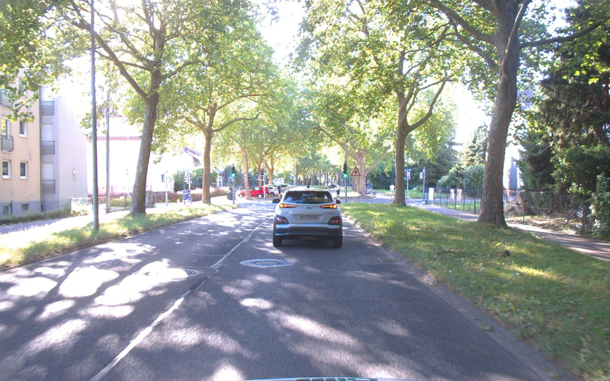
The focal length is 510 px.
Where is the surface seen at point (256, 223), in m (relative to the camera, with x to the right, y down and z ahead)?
(-2.28, 1.46, 21.75)

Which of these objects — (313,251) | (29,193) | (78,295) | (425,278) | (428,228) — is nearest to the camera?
(78,295)

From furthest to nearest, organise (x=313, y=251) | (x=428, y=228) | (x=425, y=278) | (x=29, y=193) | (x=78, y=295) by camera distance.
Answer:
(x=29, y=193) > (x=428, y=228) > (x=313, y=251) > (x=425, y=278) > (x=78, y=295)

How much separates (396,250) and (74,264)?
7023 mm

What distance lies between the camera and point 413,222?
19.5m

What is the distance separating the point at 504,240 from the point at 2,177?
3141 cm

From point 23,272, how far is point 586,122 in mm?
23212

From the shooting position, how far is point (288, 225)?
1280 centimetres

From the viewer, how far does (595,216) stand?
63.6ft

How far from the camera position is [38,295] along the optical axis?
747cm

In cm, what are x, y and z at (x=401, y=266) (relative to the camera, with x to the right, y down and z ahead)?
(180, 149, 1012)

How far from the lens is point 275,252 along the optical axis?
12.3 meters

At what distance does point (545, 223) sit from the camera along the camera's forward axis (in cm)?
2343

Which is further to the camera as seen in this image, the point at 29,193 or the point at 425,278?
the point at 29,193

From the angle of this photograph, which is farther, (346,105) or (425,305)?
(346,105)

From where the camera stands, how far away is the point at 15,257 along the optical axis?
10481 mm

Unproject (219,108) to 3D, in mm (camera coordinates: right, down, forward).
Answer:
(-7452, -6154, 41978)

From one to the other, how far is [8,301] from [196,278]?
2.77 meters

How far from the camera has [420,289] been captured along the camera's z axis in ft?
25.8

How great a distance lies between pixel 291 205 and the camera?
505 inches

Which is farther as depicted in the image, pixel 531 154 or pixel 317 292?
pixel 531 154

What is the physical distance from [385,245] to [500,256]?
352cm

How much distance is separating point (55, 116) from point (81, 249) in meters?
28.6
